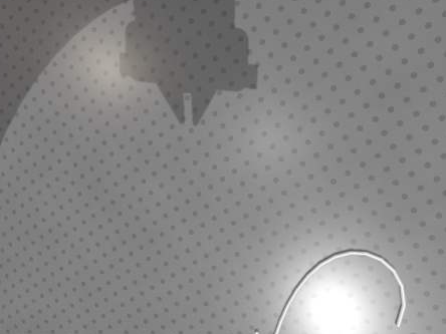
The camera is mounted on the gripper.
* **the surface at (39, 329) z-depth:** 13.4in
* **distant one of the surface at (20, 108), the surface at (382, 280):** The surface at (20, 108)
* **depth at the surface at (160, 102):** 12.1in
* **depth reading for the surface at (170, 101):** 12.0in
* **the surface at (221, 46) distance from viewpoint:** 11.7in
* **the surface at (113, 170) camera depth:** 12.5in
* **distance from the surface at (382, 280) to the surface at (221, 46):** 9.3in
